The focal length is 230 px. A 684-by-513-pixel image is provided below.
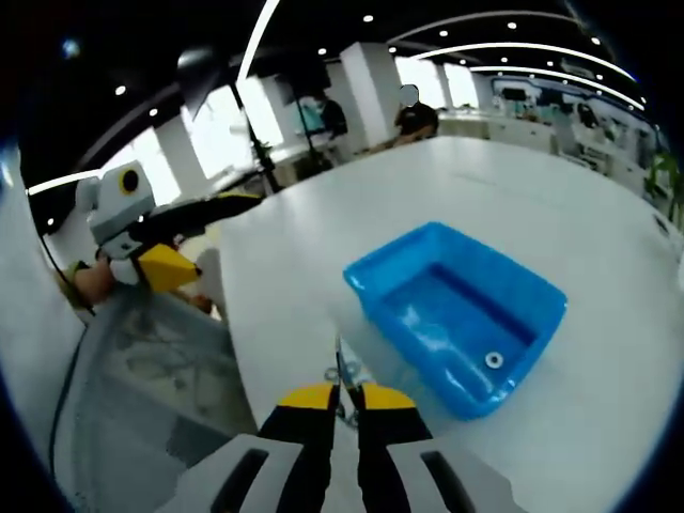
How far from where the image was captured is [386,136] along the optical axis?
3.218 meters

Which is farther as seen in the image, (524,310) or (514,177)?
(514,177)

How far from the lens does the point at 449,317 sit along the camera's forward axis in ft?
0.632

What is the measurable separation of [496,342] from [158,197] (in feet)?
15.288

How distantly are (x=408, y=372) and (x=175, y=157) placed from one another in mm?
4483

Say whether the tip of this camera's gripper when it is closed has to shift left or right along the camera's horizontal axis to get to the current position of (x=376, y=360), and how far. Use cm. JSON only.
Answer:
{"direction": "right", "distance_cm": 2.3}

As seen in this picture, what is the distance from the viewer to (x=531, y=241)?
0.234m

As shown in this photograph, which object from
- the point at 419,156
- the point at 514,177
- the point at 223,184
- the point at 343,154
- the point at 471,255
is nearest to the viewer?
the point at 471,255

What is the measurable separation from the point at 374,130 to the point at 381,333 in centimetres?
403.1

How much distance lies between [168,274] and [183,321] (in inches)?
5.92

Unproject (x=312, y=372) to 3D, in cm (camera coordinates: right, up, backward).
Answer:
(-3.0, -9.0, -19.1)

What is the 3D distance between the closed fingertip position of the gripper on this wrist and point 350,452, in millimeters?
69

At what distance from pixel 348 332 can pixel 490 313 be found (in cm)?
13.9

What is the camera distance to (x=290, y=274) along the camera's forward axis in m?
0.323

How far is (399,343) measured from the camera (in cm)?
17.0

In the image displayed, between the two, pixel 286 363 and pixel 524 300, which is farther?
pixel 286 363

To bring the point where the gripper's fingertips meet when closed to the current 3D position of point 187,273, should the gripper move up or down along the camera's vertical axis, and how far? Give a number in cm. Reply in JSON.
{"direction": "up", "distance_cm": 6.2}

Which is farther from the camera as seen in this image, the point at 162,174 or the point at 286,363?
the point at 162,174

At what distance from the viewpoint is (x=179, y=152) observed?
2722mm

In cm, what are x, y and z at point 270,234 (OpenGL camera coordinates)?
(-15.8, 8.3, -45.9)

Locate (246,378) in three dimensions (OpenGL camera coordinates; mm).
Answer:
(-101, -108, -199)

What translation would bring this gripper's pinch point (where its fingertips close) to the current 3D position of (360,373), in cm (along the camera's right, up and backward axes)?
(0.9, -2.3, -5.3)

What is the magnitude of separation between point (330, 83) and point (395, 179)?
1500mm

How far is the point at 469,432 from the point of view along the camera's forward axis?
0.114m

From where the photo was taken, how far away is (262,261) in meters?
0.377

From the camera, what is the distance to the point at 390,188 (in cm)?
48.4

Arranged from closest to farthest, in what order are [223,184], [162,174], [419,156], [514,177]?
[514,177] → [419,156] → [223,184] → [162,174]
